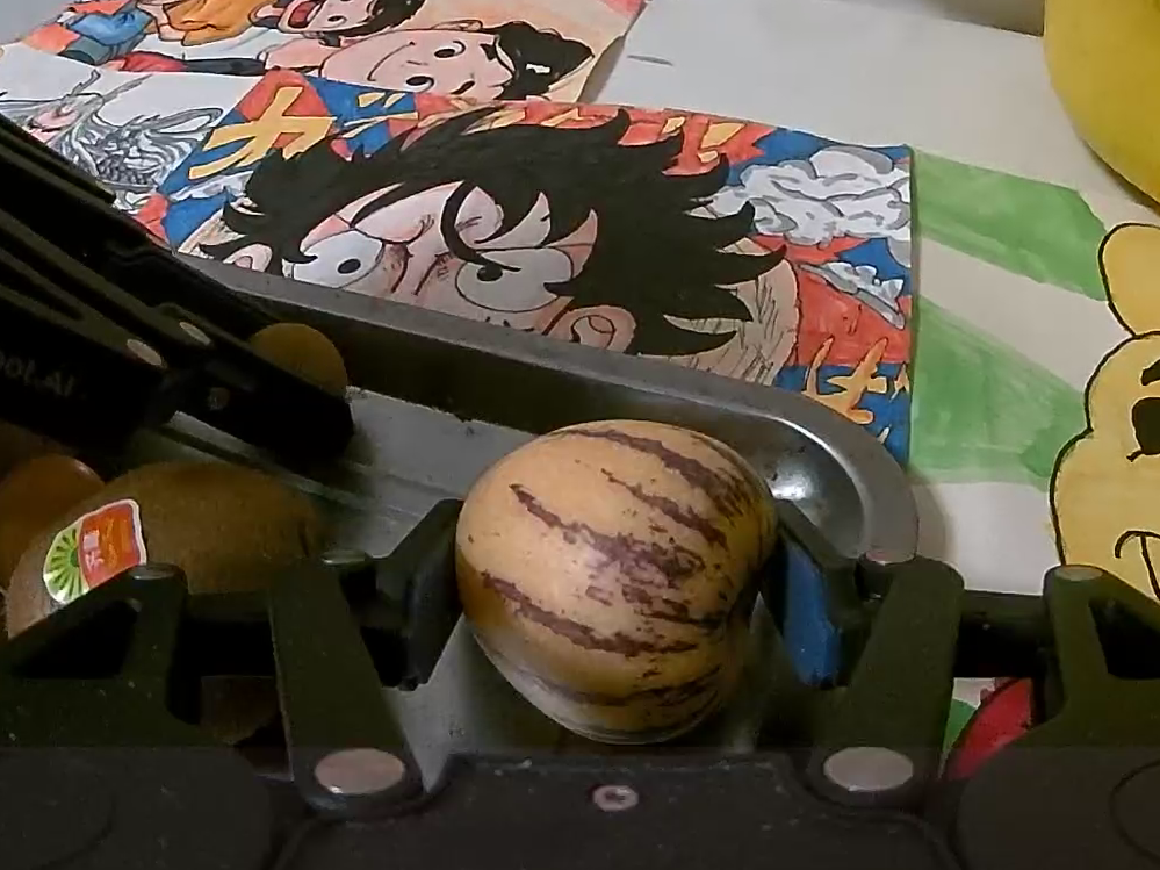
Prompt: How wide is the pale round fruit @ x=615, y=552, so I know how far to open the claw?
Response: 0.043m

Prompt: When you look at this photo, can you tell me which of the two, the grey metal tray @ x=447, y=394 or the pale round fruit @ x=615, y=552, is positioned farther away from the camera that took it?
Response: The grey metal tray

